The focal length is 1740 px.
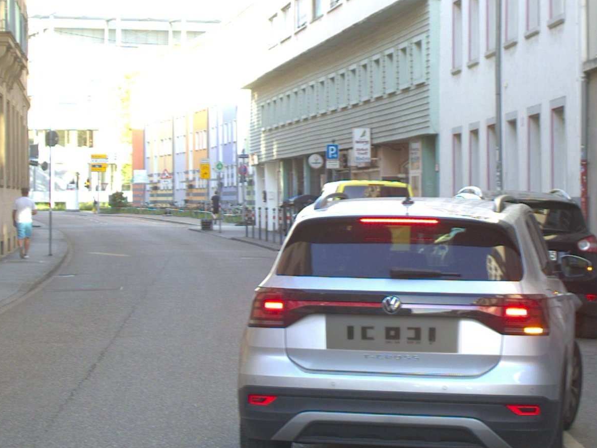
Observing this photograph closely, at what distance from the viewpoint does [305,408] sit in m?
8.85

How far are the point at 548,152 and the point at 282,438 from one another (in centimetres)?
2445

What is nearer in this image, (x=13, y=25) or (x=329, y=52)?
(x=13, y=25)

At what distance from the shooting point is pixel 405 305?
28.0 feet

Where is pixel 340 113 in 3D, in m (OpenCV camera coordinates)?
(1.42, -3.73, 59.29)

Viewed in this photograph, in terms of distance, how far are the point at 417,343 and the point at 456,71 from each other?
34955mm

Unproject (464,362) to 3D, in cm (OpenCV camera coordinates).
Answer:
(83, 69, 878)

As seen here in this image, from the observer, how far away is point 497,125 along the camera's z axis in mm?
37764

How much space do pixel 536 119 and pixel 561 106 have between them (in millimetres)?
2422

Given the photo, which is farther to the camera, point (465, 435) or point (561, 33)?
point (561, 33)

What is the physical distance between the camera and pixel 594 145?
2832 cm

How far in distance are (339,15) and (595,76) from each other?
108 feet

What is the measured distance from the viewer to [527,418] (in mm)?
8722

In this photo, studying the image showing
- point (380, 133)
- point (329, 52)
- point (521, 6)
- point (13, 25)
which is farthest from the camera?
point (329, 52)

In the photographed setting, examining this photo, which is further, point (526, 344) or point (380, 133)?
point (380, 133)

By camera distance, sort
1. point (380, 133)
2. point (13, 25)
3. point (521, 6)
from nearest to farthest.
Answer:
1. point (521, 6)
2. point (13, 25)
3. point (380, 133)

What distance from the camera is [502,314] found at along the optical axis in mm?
8773

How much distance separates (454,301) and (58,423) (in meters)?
3.69

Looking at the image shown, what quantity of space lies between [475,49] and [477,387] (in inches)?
1307

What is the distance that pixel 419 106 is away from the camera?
4653cm

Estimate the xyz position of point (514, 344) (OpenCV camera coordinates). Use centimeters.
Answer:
(108, 60, 876)

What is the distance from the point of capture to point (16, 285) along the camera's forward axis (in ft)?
89.8

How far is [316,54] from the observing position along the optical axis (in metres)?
64.0
